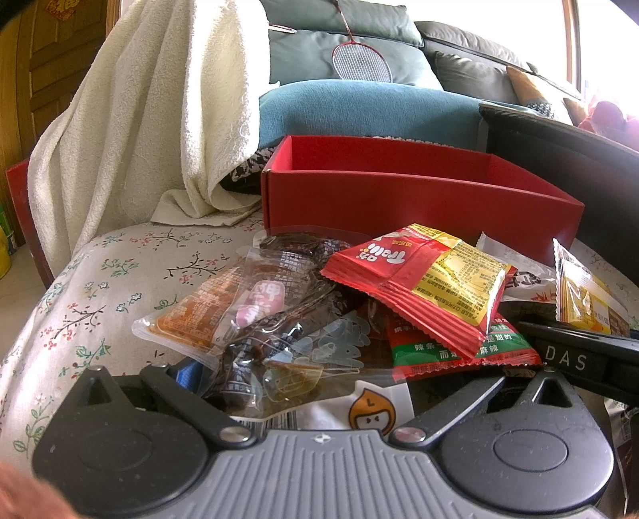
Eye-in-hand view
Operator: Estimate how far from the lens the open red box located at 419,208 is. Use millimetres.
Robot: ~190 millimetres
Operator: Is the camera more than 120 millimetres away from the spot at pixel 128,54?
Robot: yes
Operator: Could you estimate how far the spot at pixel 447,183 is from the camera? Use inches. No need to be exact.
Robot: ~7 inches
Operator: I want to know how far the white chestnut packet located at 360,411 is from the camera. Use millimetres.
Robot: ~80 millimetres
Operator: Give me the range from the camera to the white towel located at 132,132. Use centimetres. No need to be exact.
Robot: ~27 centimetres
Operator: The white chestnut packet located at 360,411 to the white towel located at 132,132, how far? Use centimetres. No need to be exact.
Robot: ~36 centimetres
